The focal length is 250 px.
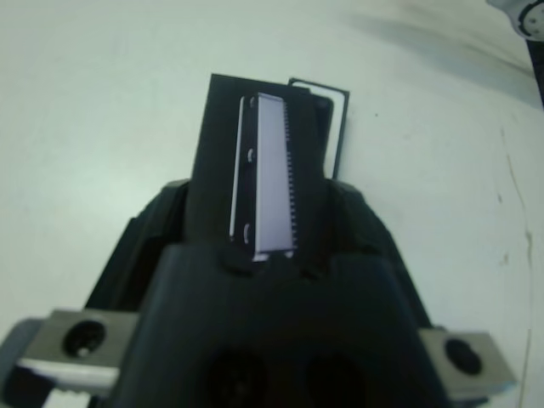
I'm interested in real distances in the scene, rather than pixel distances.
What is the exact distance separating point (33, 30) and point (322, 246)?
0.335m

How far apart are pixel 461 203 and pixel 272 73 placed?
197 millimetres

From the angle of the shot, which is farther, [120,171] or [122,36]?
[122,36]

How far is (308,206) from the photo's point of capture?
9.3 centimetres

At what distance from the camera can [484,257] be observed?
18.5 centimetres

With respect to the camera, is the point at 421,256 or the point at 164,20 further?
the point at 164,20

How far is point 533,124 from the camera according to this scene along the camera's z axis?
23.8 cm

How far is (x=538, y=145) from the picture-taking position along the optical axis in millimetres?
229

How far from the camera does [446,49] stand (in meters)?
0.263

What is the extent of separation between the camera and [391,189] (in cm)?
20.0

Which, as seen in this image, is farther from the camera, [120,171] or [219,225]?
[120,171]

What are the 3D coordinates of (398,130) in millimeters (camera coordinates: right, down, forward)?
(123, -66, 221)

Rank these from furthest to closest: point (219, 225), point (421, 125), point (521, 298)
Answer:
point (421, 125), point (521, 298), point (219, 225)

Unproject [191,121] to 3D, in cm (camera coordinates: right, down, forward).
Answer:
(-5.6, -7.0, 20.9)

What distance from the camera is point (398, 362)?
4.3 cm

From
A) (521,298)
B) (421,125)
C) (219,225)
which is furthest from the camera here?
(421,125)

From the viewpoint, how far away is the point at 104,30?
0.781 ft

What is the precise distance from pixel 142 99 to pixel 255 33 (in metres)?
0.131

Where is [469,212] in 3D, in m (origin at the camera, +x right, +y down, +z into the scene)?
(0.168, 0.006, 0.198)

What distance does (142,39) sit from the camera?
0.779ft

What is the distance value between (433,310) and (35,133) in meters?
0.321

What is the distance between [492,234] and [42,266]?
0.323 metres

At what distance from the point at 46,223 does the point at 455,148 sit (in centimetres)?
32.7
